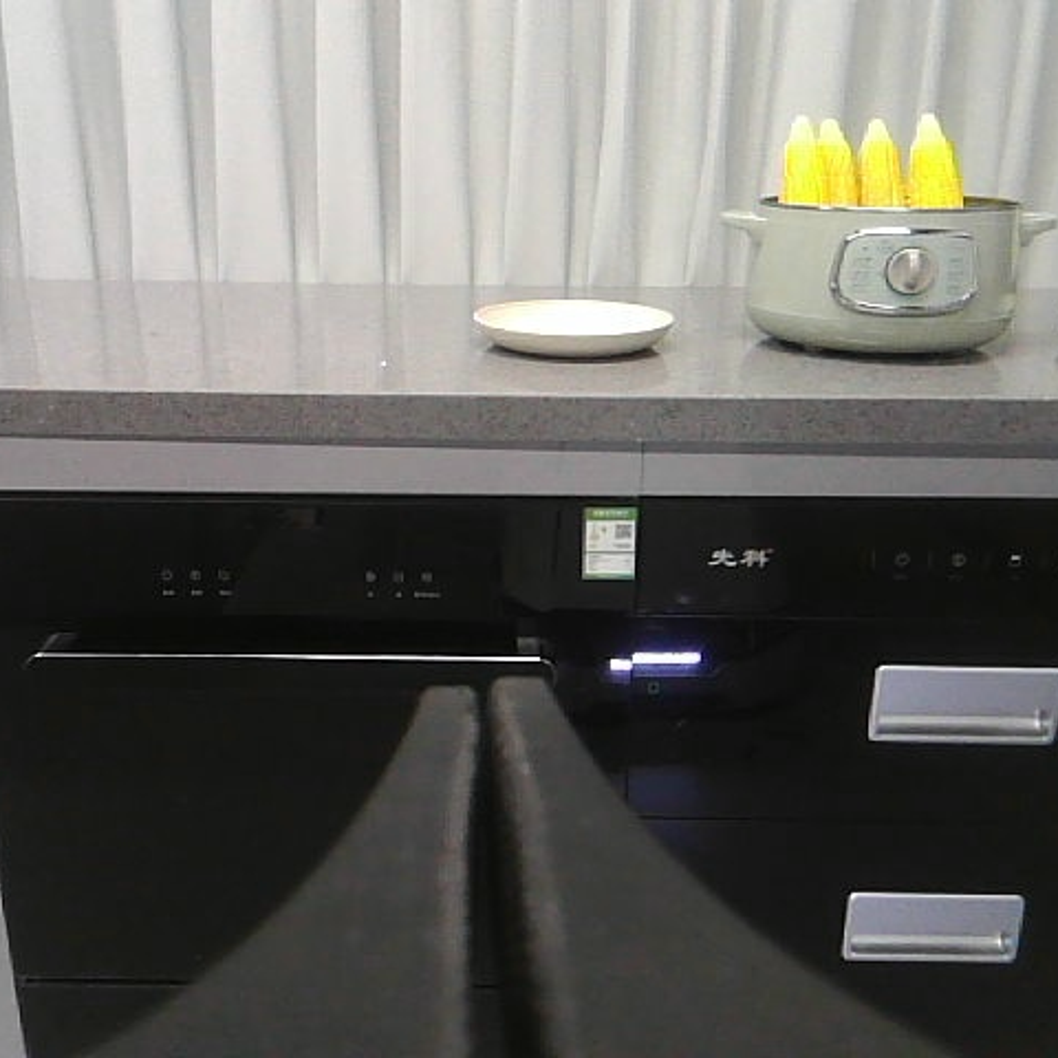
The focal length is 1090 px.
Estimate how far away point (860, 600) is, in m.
0.93
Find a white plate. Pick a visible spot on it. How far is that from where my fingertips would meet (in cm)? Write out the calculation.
Where the fingertips would meet: pixel (480, 757), depth: about 12.0 cm
White plate: pixel (565, 340), depth: about 97.7 cm
Ahead = object depth - fingertip depth = 97.7 - 12.0 = 85.7 cm
Right of the fingertips: about 7.8 cm
Down from the fingertips: about -16.1 cm
Distance = sqrt(ahead^2 + right^2 + down^2) = sqrt(85.7^2 + 7.8^2 + (-16.1)^2) = 87.5 cm
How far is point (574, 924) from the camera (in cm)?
7.2
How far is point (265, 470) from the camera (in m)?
0.91
